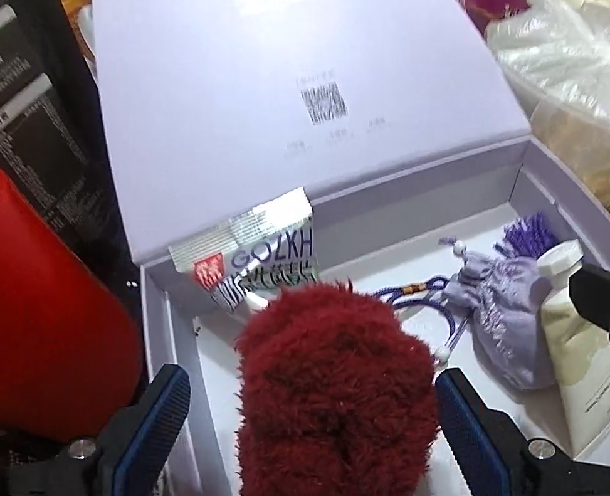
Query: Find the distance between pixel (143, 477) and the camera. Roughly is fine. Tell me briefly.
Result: 7 cm from the camera.
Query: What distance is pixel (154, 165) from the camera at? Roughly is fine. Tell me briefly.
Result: Estimated at 18 cm.
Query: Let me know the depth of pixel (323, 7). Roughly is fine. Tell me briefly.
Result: It's roughly 19 cm from the lens.
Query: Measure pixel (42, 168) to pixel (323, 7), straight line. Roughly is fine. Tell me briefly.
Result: Straight line: 18 cm.
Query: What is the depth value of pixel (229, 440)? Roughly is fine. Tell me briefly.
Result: 17 cm from the camera.
